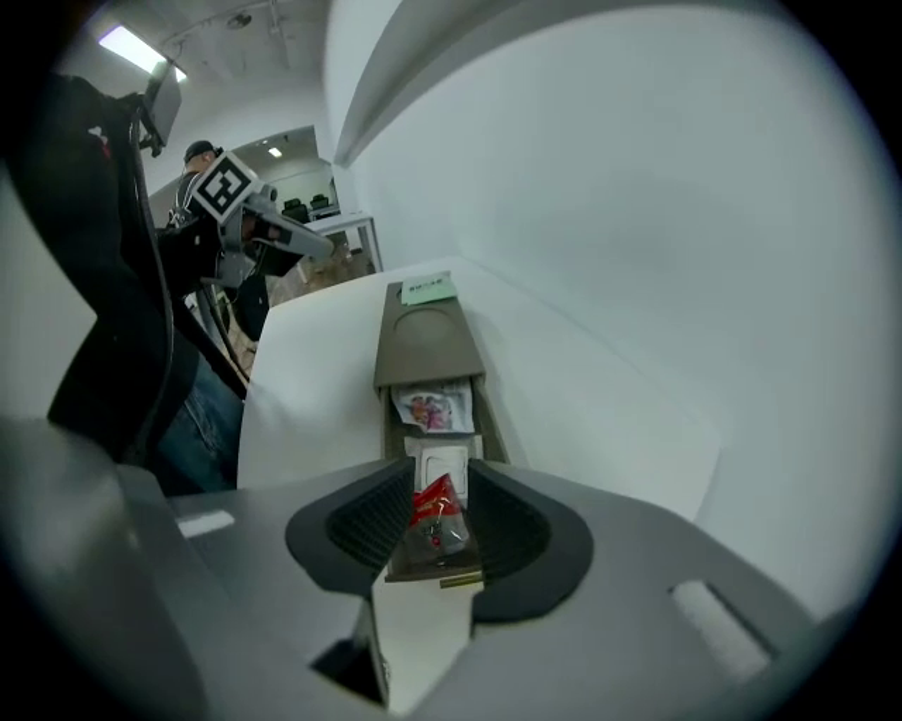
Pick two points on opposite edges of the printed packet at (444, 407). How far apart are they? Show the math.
Actual size ~ 8.3 cm
Edge pixels: (397, 410), (473, 406)
Size in pixels = sqrt((473 - 397)**2 + (410 - 406)**2) = 76 px
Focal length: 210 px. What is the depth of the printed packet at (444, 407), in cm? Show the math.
Depth = focal length * actual size / size in pixels = 210 * 8.3 / 76 = 22.9 cm
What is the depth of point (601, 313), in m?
0.321
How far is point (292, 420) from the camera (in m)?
0.256
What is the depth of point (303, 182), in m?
3.050
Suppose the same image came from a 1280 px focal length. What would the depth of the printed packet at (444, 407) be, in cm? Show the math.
Depth = focal length * actual size / size in pixels = 1280 * 8.3 / 76 = 139.8 cm
